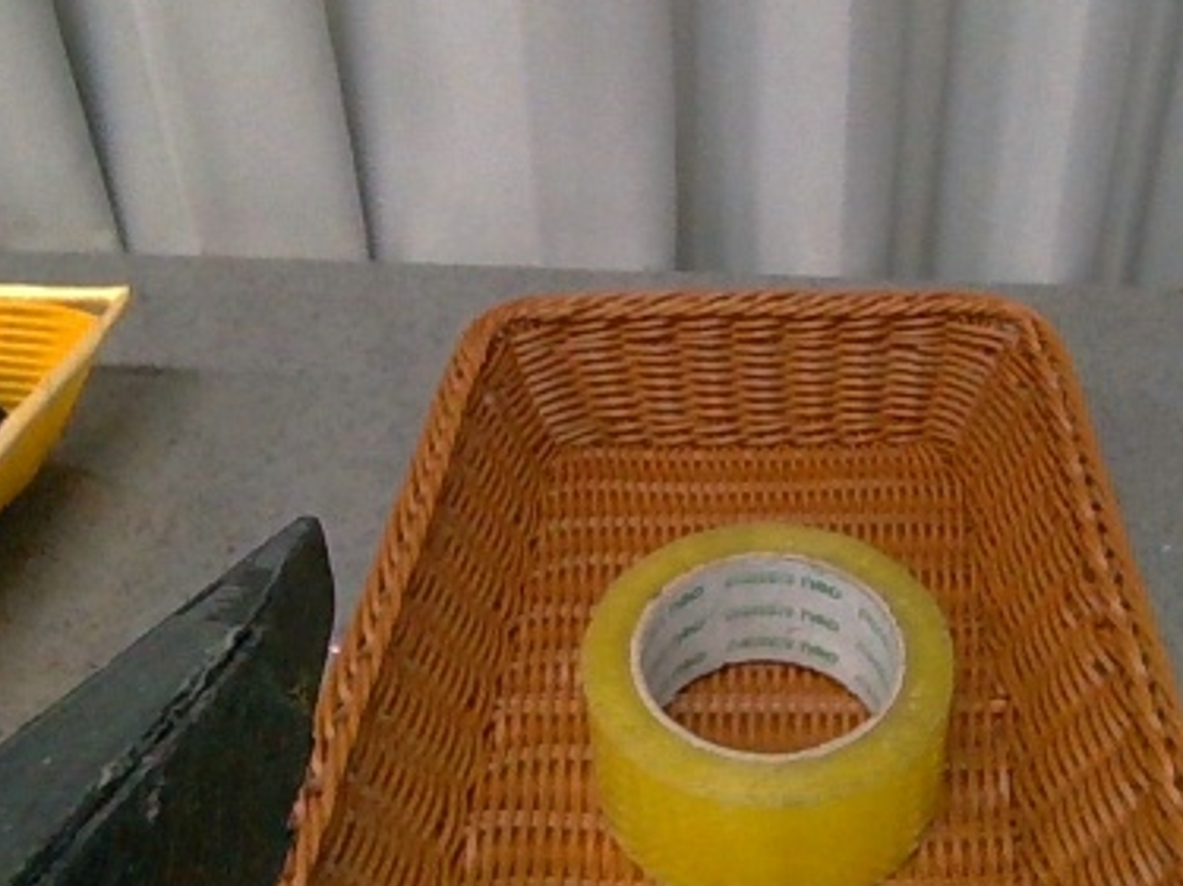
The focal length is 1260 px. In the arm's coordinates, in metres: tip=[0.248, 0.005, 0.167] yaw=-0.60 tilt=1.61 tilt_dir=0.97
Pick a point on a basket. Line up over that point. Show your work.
Basket: pixel (610, 427)
Spot straight below the gripper: below the picture
Gap right in the picture ≈ -0.063 m
Gap up in the picture ≈ 0.371 m
Picture right, in the arm's axes = (cos(yaw), sin(yaw)) = (cos(-0.60), sin(-0.60)) = (0.825, -0.565)
Picture up, in the arm's axes = (-sin(yaw), cos(yaw)) = (0.565, 0.825)
Move = gap right × picture right + gap up × picture up = -0.063 × (0.825, -0.565) + 0.371 × (0.565, 0.825) = (0.158, 0.342) m
Goal = tip + move = (0.248, 0.005) + (0.158, 0.342) = (0.406, 0.347) m
Distance to move = √(0.158² + 0.342²) = 0.377 m
Lined up to begin with (within 0.02 m)? 0.377 ≥ 0.02, so no
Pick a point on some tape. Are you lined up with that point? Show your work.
Tape: pixel (765, 837)
Spot straight below the gripper: below the picture
Gap right in the picture ≈ -0.002 m
Gap up in the picture ≈ 0.149 m
Picture right, in the arm's axes = (cos(yaw), sin(yaw)) = (cos(-0.60), sin(-0.60)) = (0.825, -0.565)
Picture up, in the arm's axes = (-sin(yaw), cos(yaw)) = (0.565, 0.825)
Move = gap right × picture right + gap up × picture up = -0.002 × (0.825, -0.565) + 0.149 × (0.565, 0.825) = (0.083, 0.124) m
Goal = tip + move = (0.248, 0.005) + (0.083, 0.124) = (0.331, 0.129) m
Distance to move = √(0.083² + 0.124²) = 0.149 m
Lined up (within 0.02 m)? 0.149 ≥ 0.02, so no
